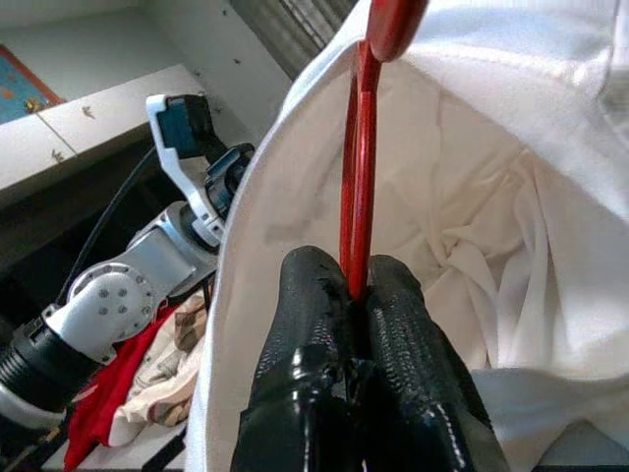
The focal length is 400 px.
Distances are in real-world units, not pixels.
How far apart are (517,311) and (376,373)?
19.4 cm

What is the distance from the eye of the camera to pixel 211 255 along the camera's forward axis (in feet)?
1.007

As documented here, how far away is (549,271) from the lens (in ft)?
0.729

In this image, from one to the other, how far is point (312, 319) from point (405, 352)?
0.015 meters

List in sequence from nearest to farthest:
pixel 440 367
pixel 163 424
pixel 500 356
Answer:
1. pixel 440 367
2. pixel 500 356
3. pixel 163 424

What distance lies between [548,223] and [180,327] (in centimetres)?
80.2

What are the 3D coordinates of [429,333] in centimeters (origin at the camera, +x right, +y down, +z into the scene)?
(1.9, 1.6, 6.6)

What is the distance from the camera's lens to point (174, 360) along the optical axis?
0.853 m

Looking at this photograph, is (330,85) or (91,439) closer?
(330,85)

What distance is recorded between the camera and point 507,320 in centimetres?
22.9

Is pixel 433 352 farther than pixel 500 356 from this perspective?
No

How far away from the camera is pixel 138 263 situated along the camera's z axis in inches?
11.53

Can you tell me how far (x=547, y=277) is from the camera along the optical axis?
222 mm

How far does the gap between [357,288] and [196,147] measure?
20.8cm

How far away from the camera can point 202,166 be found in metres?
0.272

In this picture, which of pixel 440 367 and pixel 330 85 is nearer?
pixel 440 367

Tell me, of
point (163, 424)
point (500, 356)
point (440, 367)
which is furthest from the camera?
point (163, 424)

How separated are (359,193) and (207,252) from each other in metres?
0.245

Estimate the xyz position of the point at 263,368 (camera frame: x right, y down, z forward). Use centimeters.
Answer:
(-0.8, 2.1, 6.2)

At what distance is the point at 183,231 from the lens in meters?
0.300

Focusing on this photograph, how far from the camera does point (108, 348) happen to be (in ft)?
0.920

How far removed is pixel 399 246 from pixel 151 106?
18.7cm

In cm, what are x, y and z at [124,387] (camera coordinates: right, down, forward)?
(-41.4, 32.7, 86.1)
